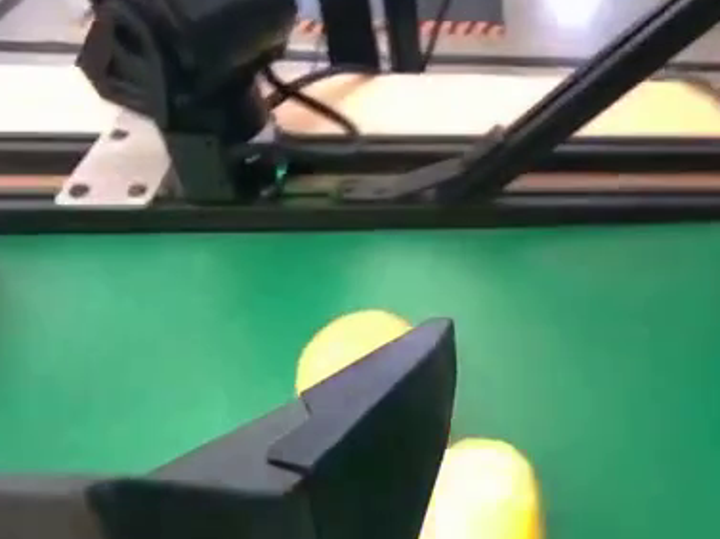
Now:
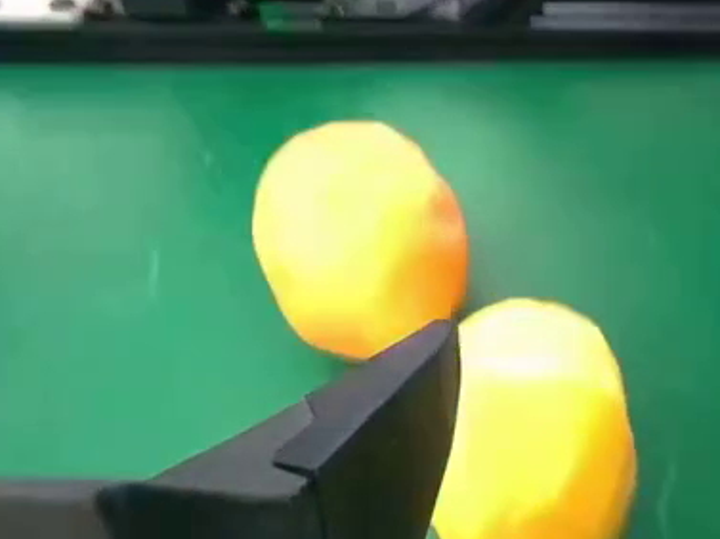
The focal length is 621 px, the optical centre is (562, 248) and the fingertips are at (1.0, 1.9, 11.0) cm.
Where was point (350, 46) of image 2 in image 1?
[353, 217]
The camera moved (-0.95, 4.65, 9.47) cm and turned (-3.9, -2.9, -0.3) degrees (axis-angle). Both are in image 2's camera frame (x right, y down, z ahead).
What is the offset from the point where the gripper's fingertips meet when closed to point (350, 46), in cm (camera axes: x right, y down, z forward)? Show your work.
Same point in image 1: (353, 217)
Lens distortion: small
Without the rotation = (353, 217) rotated by (3.9, 2.9, 0.3) degrees = (387, 174)
Parallax in y = 174 - 46 = 128 px
Pixels from centre = 174 - 248 = -74 px
Depth = (focal length * move down - pixels from centre * move ahead) / parallax = (621 * 4.65 - (-74) * 9.47) / 128 = (2887.65 - (-700.78)) / 128 = 3588.43 / 128 = 28.0 cm
Right of the camera ~ -9.7 cm
Down from the camera ~ -9.2 cm
Offset = (right, down, depth) - fingertips = (-9.7, -9.2, 28.0) - (1.0, 1.9, 11.0) = (-10.7, -11.1, 17.0) cm
If I closed now, would that point be between the fingertips? no
